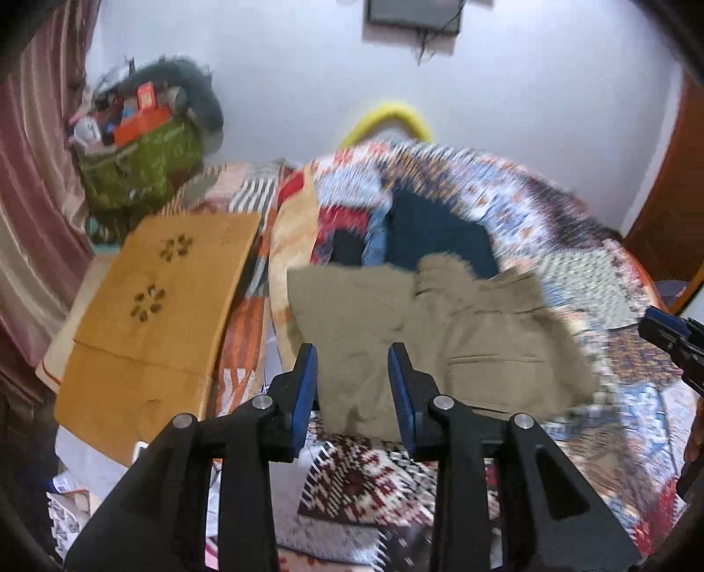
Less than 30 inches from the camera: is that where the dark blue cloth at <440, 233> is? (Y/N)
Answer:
Y.
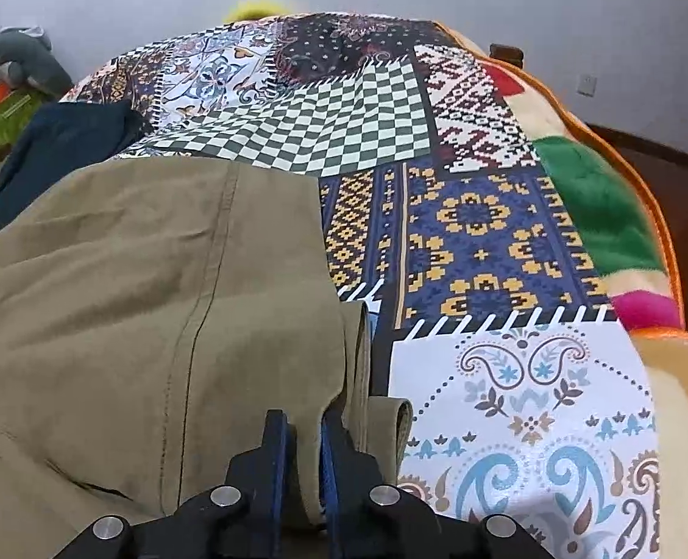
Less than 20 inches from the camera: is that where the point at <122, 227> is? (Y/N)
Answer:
Y.
